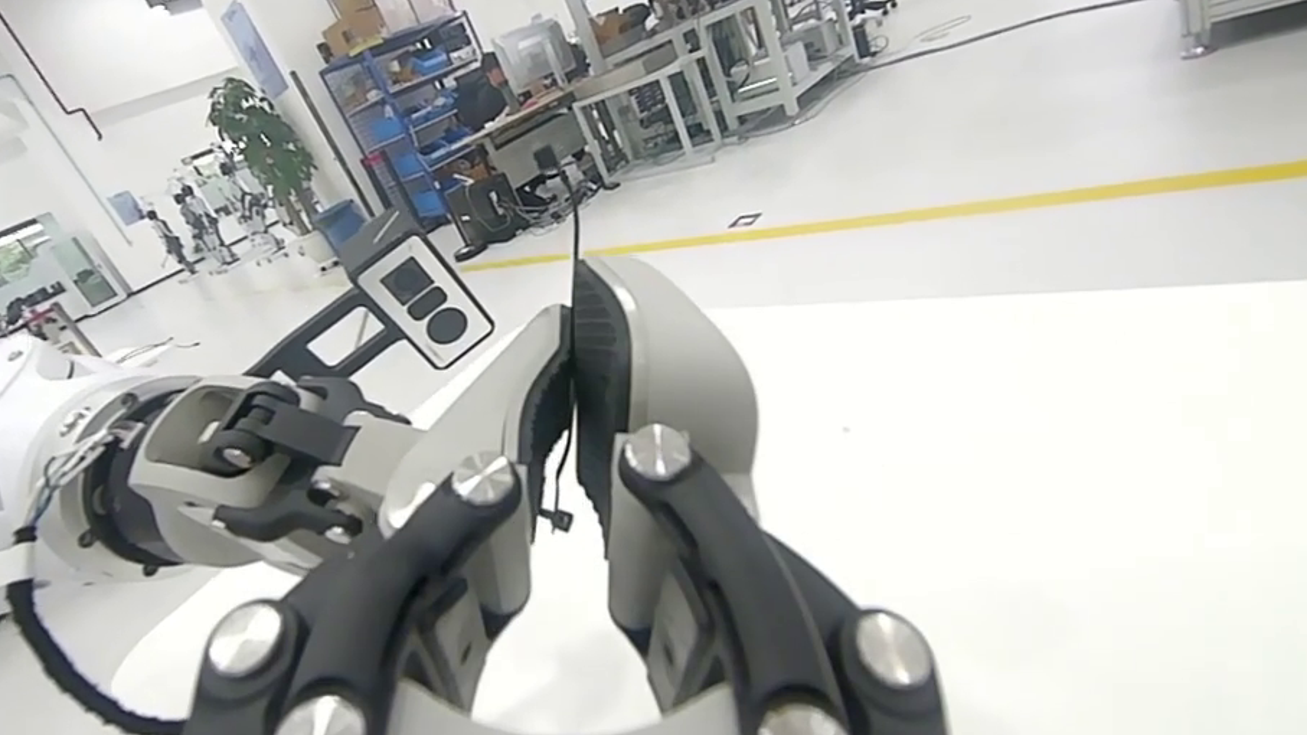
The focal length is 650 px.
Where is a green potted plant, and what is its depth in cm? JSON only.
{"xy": [254, 128], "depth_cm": 576.5}
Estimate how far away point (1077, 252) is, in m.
1.664
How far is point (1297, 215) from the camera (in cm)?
144.8
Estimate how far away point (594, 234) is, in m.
3.608
